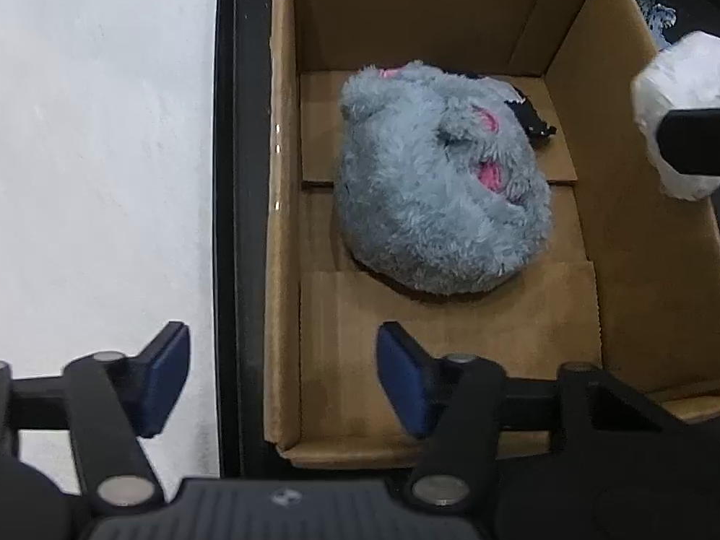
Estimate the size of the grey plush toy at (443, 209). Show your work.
Actual span ~ 8.7 cm
Edge pixels: (443, 71), (443, 296)
Span in the image = 296 - 71 = 225 px
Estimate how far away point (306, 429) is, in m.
0.209
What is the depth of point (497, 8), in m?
0.236
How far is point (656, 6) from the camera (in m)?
0.278
